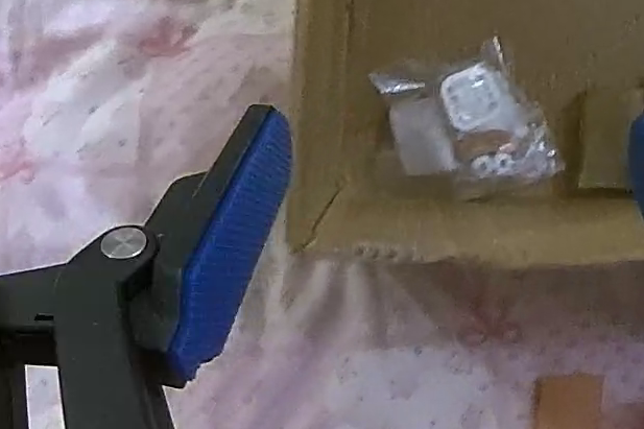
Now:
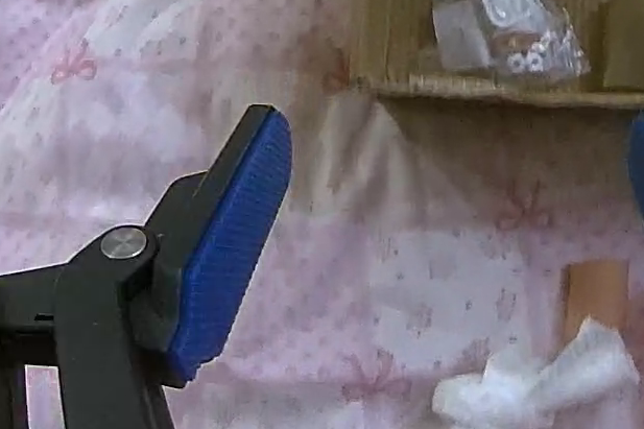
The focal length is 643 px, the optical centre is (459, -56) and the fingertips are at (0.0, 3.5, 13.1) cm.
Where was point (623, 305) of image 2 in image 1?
[596, 420]
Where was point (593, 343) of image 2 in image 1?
out of view
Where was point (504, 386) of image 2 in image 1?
out of view
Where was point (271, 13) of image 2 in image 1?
[214, 113]
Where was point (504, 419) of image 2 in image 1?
out of view
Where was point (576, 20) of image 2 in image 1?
[550, 113]
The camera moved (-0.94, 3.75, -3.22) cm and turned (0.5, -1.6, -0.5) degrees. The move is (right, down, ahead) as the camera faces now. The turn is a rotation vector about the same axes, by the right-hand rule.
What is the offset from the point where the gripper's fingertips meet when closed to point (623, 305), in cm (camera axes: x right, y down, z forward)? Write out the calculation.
In image 1: (596, 420)
Lens distortion: too large to triangulate
Depth by eye ≈ 21.6 cm
Right of the camera ≈ 6.4 cm
Down from the camera ≈ 14.0 cm
From the fingertips = (right, down, depth) - fingertips = (6.4, 14.0, 21.6) - (0.0, 3.5, 13.1) = (6.4, 10.5, 8.5) cm
Between the fingers? no
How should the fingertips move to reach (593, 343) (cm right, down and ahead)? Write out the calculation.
In image 1: out of view, so can't triangulate
Depth by eye ≈ 18.5 cm
Right of the camera ≈ 4.6 cm
Down from the camera ≈ 13.6 cm
From the fingertips = (right, down, depth) - fingertips = (4.6, 13.6, 18.5) - (0.0, 3.5, 13.1) = (4.6, 10.1, 5.4) cm
Between the fingers? no
